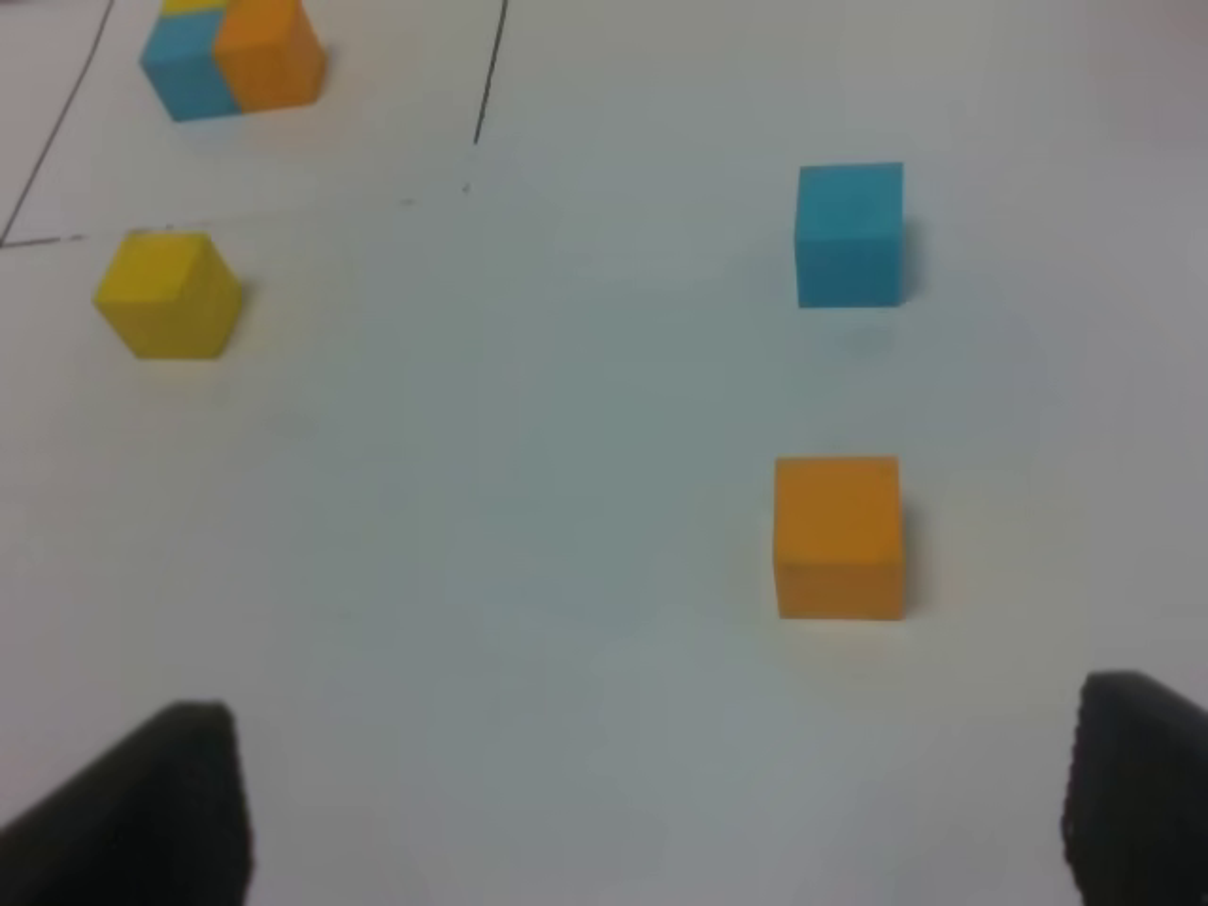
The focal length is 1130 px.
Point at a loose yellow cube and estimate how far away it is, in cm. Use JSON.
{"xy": [168, 293], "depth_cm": 48.7}
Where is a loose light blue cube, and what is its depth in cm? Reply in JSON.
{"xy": [850, 233], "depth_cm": 43.4}
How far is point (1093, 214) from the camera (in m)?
0.474
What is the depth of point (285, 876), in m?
0.362
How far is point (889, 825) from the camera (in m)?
0.340
